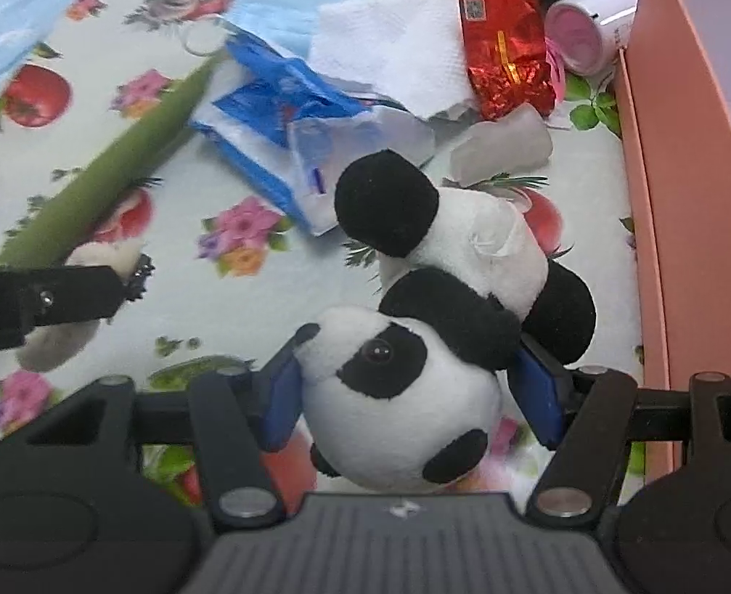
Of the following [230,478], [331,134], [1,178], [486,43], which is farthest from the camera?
[1,178]

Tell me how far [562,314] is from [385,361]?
0.208 ft

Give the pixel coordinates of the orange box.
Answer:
(689, 176)

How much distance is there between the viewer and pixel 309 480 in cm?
23.2

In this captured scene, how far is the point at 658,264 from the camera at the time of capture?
9.34 inches

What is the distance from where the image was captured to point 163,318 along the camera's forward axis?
0.945 ft

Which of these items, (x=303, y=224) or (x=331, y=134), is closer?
(x=331, y=134)

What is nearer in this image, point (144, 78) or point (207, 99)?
point (207, 99)

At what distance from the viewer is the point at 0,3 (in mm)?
523

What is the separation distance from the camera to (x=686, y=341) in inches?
7.68

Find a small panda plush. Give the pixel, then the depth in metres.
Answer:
(472, 242), 0.140 metres

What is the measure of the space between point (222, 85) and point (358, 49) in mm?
93

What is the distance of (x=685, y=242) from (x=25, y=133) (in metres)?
0.46

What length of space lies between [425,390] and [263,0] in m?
0.33

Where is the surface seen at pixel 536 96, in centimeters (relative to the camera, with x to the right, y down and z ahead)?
(10.8, -12.5, 31.3)

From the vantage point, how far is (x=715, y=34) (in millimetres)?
278

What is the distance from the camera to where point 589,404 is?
83mm

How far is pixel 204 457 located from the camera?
71 millimetres

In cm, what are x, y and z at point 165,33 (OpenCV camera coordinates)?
(-18.6, -23.0, 42.2)
